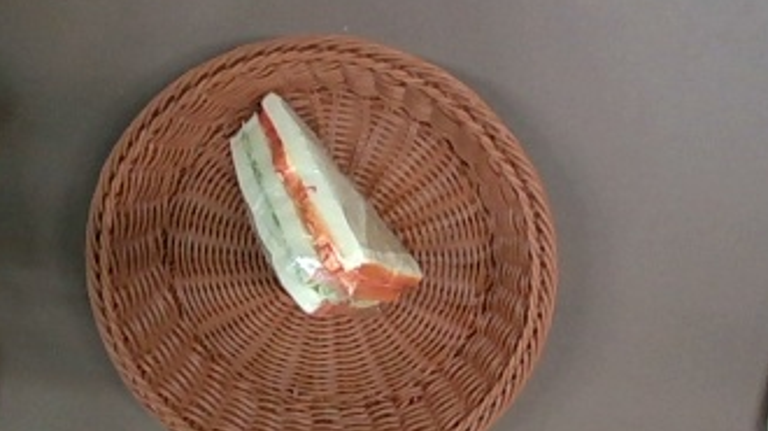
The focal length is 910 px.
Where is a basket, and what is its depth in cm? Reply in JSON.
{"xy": [357, 399], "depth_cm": 62.6}
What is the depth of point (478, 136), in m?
0.548
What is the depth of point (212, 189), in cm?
59.8
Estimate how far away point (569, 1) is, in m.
0.582
